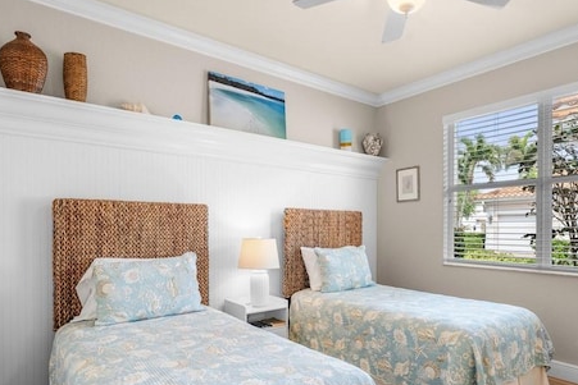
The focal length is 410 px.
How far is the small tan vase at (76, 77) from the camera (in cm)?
260.9
